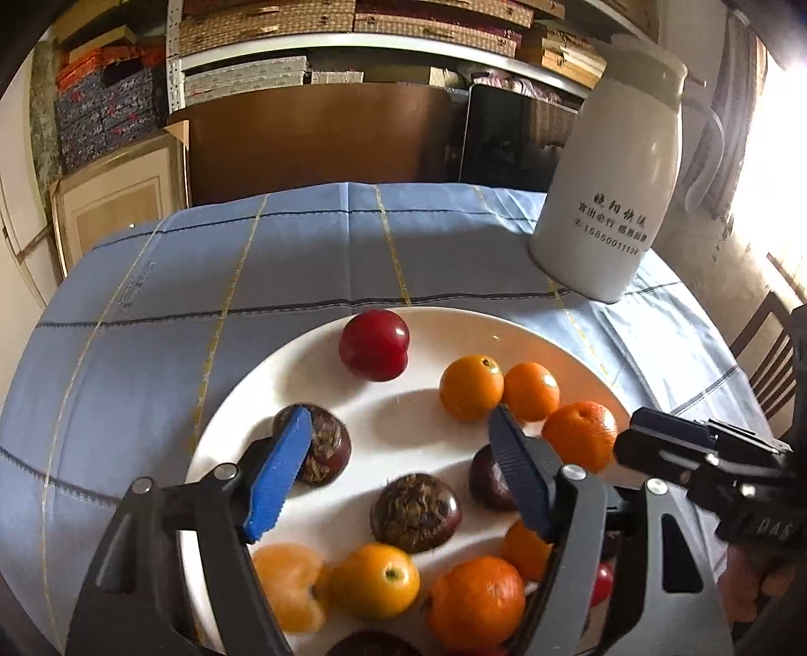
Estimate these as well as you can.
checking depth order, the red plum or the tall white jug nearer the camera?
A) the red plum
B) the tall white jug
A
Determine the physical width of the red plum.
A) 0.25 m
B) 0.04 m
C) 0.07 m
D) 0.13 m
B
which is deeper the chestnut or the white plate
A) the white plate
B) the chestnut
A
